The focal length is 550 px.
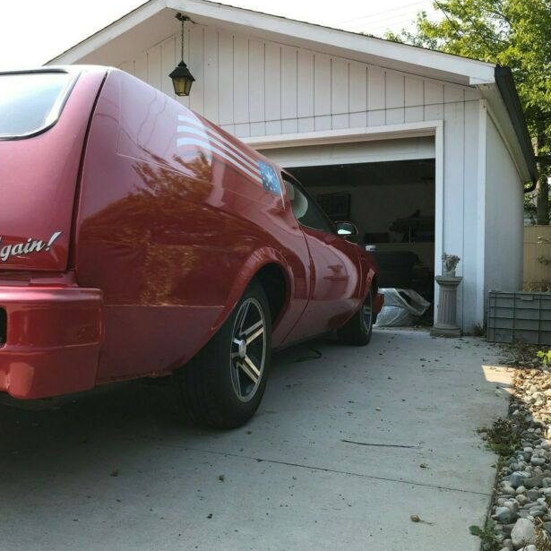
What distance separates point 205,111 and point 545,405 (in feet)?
22.6

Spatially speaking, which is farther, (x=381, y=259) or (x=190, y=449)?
(x=381, y=259)

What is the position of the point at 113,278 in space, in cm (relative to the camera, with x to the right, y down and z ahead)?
(-62, 1, 209)

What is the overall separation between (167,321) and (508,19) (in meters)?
17.6

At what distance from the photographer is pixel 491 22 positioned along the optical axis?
687 inches

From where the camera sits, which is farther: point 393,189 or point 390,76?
point 393,189

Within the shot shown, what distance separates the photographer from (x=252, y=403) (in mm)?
3218

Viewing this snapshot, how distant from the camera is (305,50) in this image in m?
8.11

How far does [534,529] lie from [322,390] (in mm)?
2217

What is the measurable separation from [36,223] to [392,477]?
192 centimetres

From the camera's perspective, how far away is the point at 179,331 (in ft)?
8.15

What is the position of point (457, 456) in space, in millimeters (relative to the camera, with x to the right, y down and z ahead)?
(954, 950, 2858)

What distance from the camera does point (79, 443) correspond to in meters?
2.91

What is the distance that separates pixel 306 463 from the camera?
2.74 m

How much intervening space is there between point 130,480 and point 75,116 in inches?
62.7

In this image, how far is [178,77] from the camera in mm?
8331

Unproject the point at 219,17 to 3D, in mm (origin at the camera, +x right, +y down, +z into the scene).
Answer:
(-831, -3799, 8063)

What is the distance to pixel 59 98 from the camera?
222cm

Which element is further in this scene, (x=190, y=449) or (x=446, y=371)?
(x=446, y=371)

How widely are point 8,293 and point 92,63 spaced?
337 inches

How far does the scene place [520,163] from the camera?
11850mm

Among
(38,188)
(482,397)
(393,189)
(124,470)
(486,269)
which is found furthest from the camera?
(393,189)

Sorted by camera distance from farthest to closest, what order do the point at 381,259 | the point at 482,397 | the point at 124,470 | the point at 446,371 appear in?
the point at 381,259 > the point at 446,371 > the point at 482,397 > the point at 124,470
